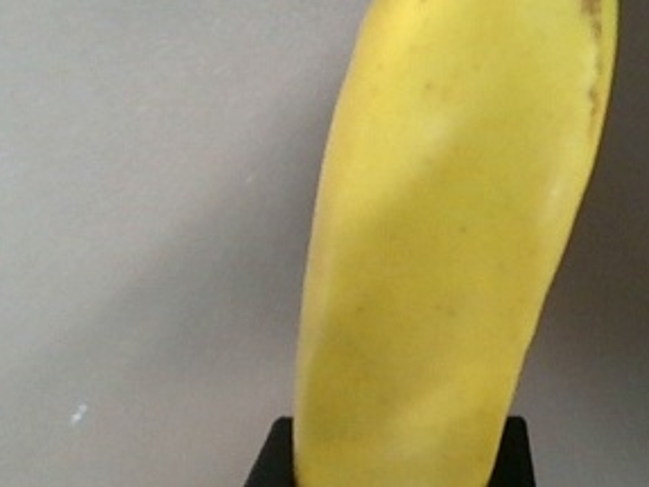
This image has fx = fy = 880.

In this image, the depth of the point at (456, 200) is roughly 115 millimetres.
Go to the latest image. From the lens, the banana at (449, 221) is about 116 millimetres away.
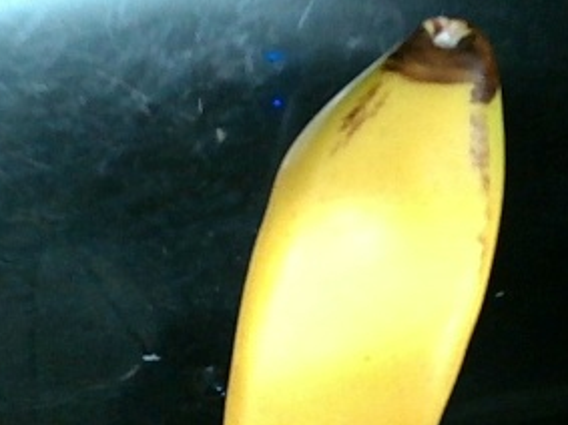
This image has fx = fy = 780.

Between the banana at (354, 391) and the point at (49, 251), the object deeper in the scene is the point at (49, 251).
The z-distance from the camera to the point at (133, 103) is 182 millimetres.
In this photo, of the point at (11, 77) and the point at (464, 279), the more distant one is the point at (11, 77).
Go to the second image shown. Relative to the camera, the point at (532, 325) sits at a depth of 195 millimetres.
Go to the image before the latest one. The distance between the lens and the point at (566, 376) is 205 millimetres.
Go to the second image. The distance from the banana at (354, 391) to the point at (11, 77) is 110 millimetres.
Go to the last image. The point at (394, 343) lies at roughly 116 millimetres from the camera.
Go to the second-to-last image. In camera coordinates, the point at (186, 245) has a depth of 203 millimetres.
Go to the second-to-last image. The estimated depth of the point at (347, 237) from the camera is 123 millimetres.
